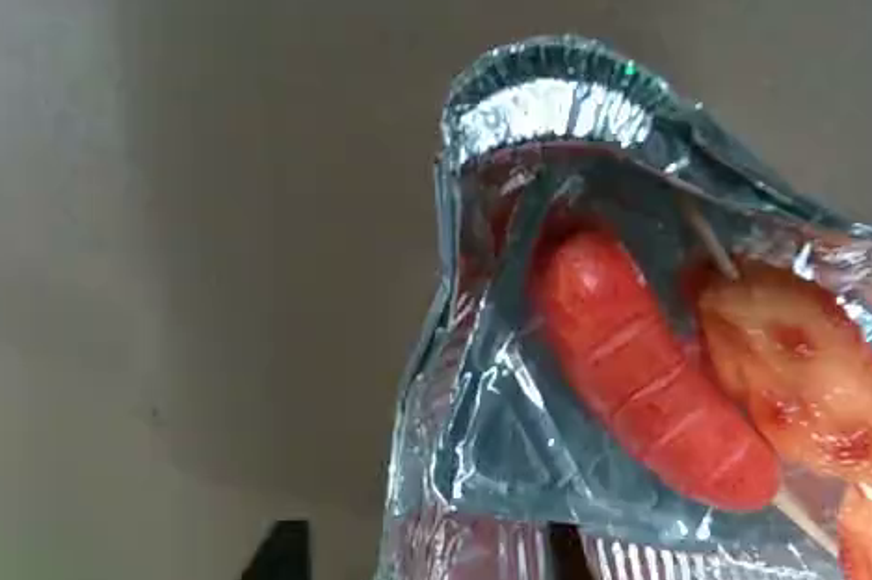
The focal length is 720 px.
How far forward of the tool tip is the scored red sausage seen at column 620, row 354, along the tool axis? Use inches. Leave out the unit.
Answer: 1.1
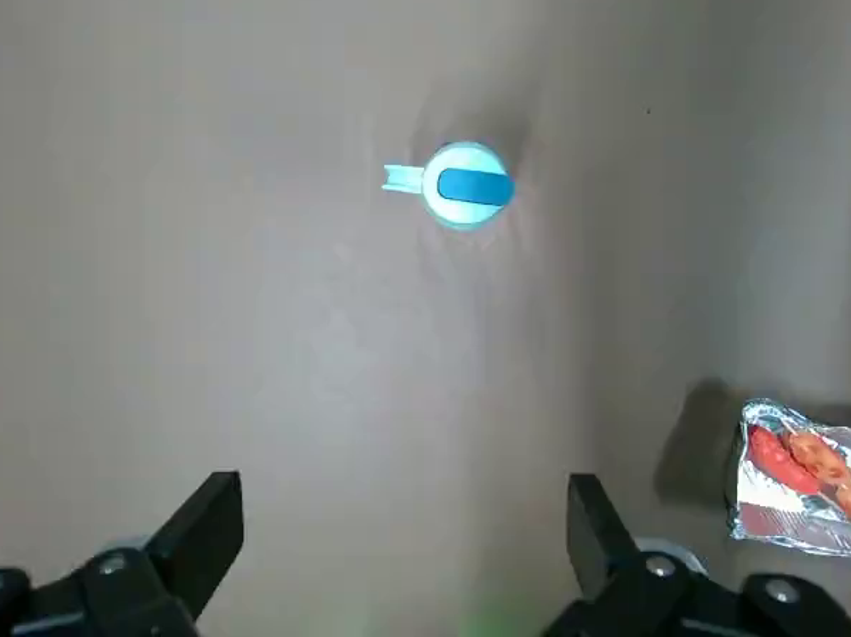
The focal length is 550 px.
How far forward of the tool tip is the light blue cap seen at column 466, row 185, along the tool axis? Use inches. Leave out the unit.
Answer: 9.8
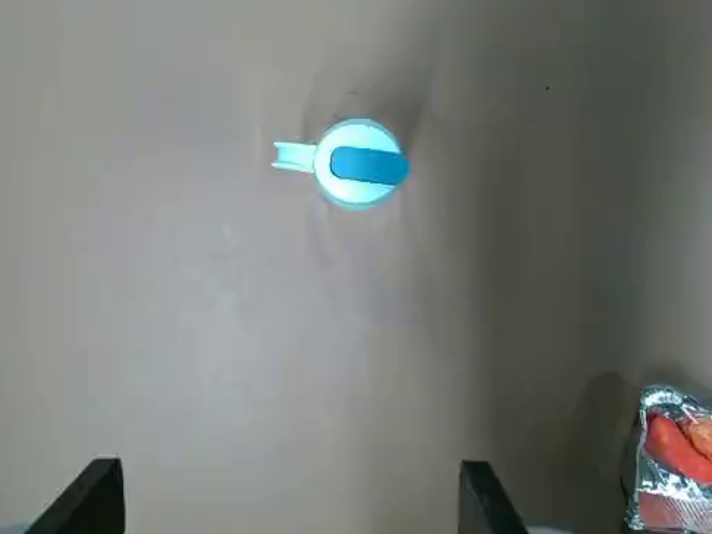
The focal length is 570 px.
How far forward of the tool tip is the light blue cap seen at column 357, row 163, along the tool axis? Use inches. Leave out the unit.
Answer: 9.8
